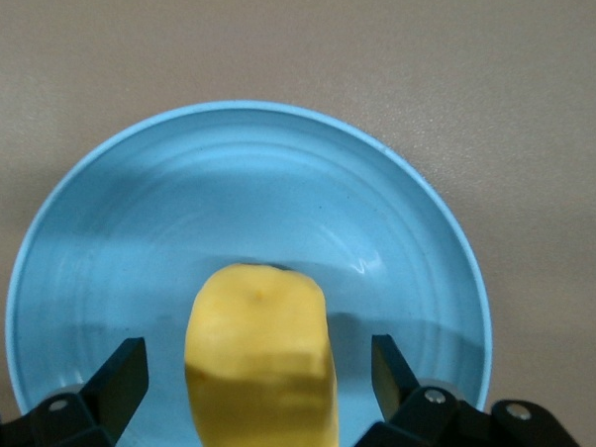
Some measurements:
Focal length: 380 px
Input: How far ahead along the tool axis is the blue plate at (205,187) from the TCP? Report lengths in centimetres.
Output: ~0.9 centimetres
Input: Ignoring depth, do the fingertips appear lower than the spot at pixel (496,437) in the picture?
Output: no
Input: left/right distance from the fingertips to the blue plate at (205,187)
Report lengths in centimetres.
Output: left 2.3 centimetres
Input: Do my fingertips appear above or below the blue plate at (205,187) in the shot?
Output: below
